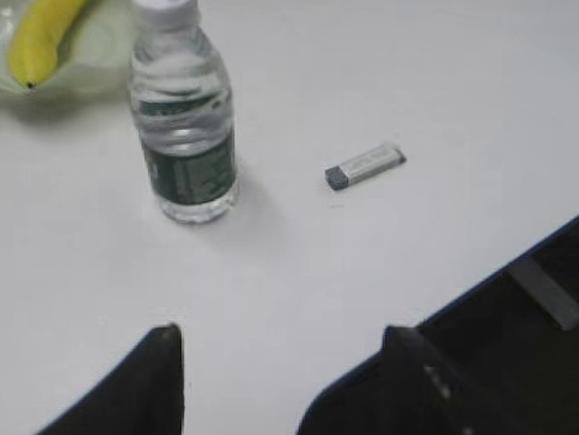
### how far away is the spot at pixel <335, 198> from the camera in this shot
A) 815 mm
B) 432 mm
B

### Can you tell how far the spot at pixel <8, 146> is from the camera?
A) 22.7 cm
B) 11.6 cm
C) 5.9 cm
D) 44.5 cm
D

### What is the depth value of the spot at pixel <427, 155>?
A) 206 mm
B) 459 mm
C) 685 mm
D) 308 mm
B

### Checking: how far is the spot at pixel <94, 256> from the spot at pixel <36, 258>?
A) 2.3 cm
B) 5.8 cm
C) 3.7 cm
C

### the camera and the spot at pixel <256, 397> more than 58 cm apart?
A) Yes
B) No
B

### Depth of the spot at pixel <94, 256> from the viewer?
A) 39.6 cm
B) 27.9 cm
A

